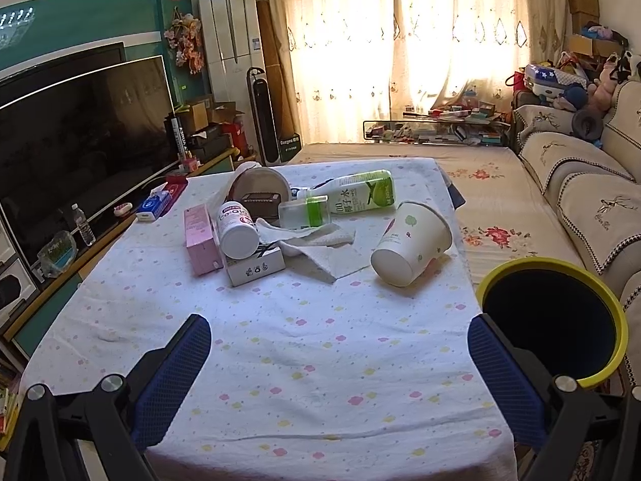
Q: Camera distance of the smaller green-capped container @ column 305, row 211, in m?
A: About 0.429 m from the camera.
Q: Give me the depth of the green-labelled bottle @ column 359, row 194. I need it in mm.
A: That's 470 mm.
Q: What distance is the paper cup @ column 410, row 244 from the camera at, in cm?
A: Somewhere near 32.5 cm.
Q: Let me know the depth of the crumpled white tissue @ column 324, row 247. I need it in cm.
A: I'd say 39.9 cm.
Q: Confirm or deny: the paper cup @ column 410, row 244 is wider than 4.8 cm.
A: yep
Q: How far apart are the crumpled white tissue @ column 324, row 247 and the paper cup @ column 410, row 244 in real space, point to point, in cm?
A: Roughly 12.0 cm.
